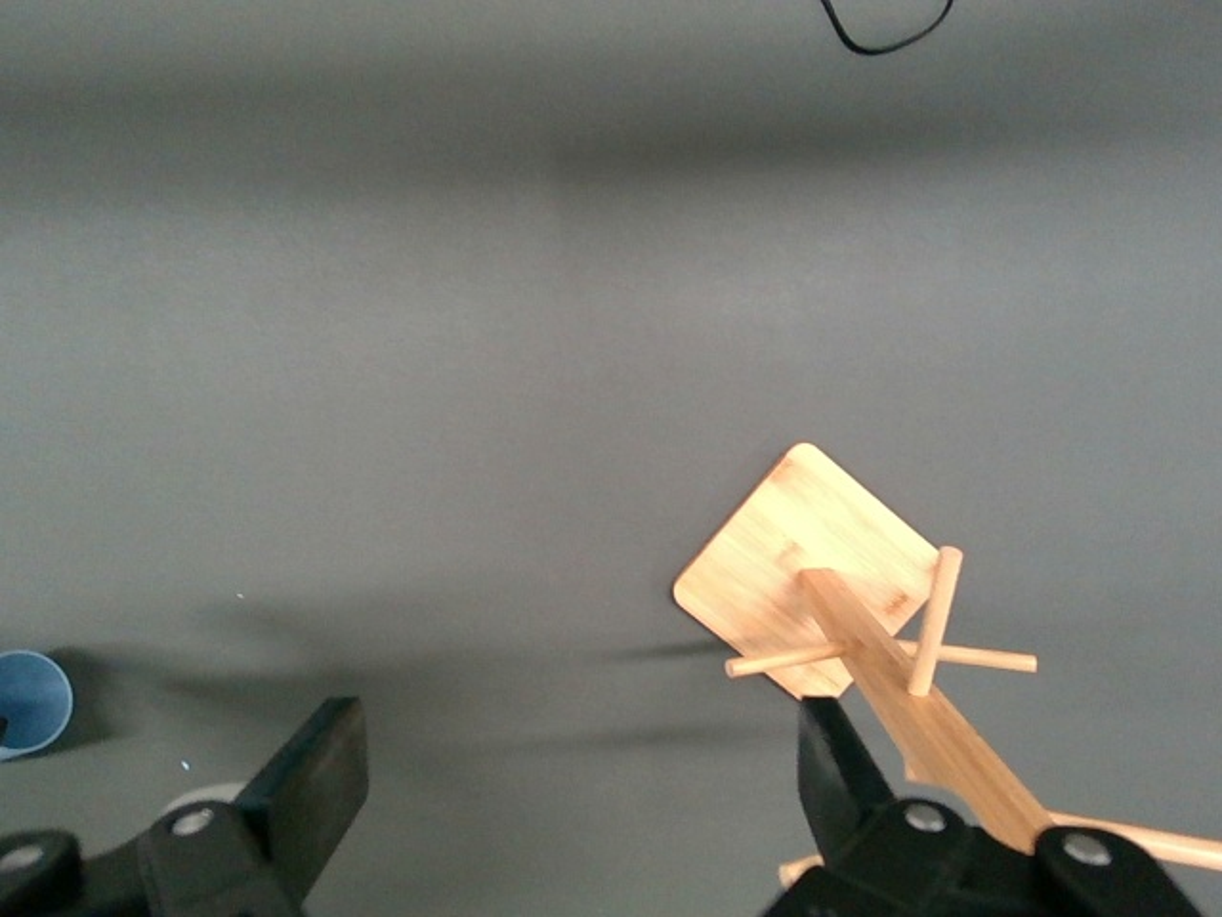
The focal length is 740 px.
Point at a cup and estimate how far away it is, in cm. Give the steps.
Location: (29, 702)
Edge pixels: (37, 652), (37, 753)
Apparent size = 753 - 652 = 101 px
True size ≈ 7.8 cm
Distance from the camera = focal length * true size / apparent size = 740 * 7.8 / 101 = 57.1 cm
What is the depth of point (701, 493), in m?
0.583
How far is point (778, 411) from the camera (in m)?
0.575
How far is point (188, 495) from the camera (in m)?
0.587
